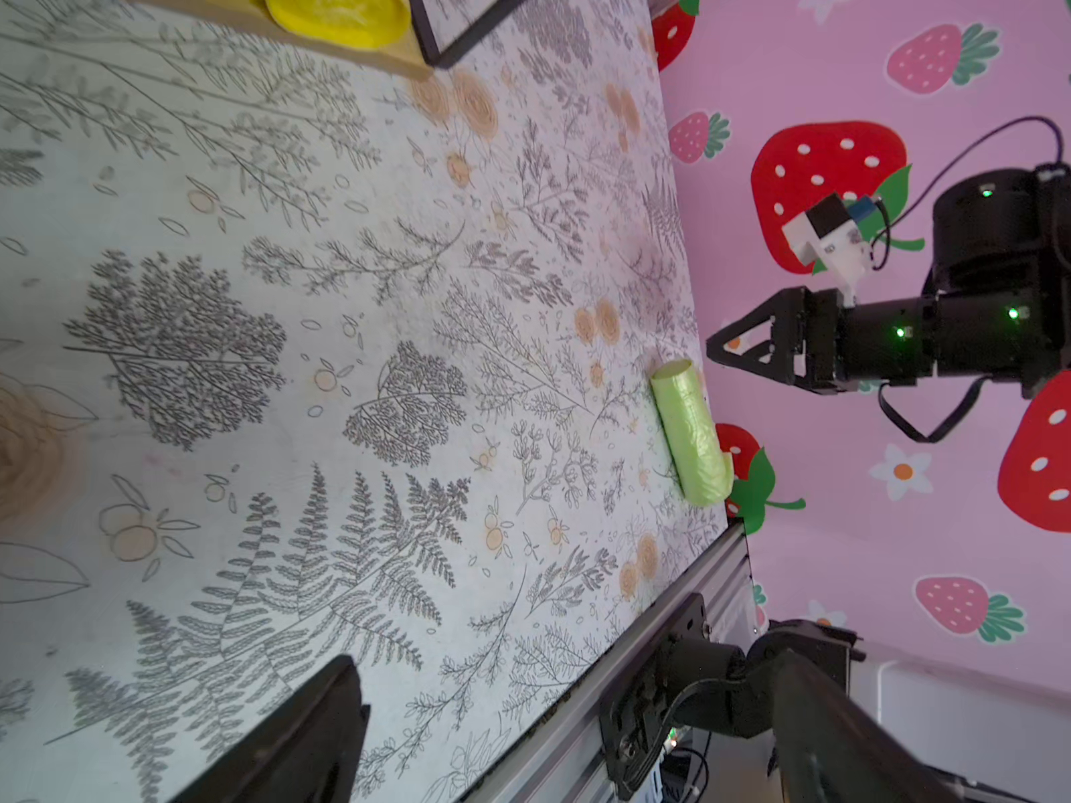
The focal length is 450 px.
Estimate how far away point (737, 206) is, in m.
0.607
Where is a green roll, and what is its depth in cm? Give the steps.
Pixel: (705, 466)
Opposite edges: (673, 361), (715, 502)
Size in pixels = sqrt((715 - 673)^2 + (502 - 361)^2) = 147 px
True size ≈ 14.2 cm
Depth = focal length * true size / size in pixels = 450 * 14.2 / 147 = 43.5 cm
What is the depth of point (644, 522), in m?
0.404
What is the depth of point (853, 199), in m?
0.532
